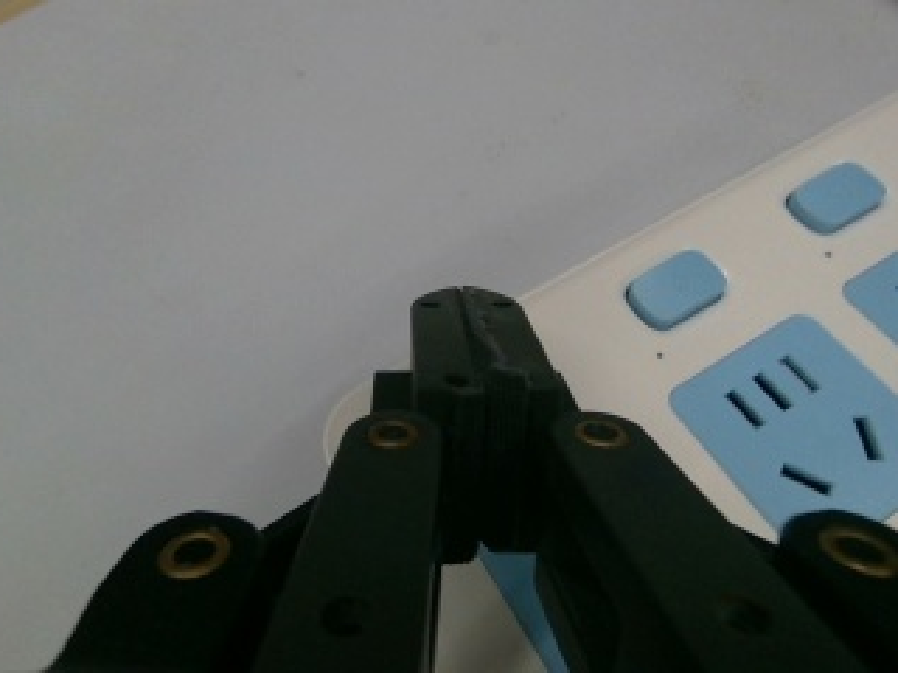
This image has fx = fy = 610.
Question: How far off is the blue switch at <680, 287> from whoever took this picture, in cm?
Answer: Somewhere near 11.6 centimeters.

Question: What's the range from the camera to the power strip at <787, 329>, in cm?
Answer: Its depth is about 11.2 centimeters.

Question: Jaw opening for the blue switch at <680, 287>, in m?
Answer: About 0.012 meters, judging by the image.

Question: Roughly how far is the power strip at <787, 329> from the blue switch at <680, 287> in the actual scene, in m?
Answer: Close to 0.020 meters.

